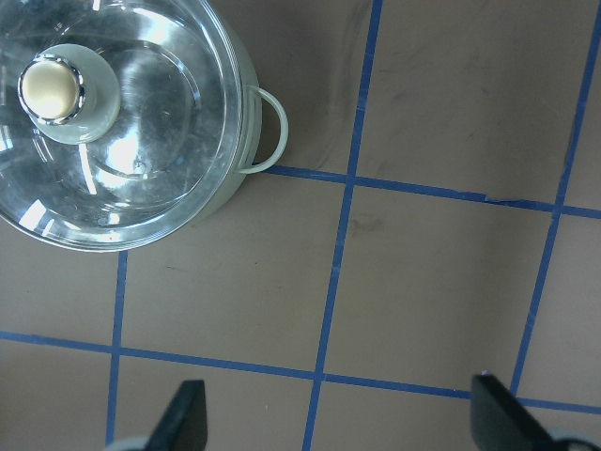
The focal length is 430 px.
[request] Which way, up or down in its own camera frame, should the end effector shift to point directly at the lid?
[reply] Up
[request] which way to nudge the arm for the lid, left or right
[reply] Left
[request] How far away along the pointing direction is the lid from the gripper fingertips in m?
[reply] 0.236 metres
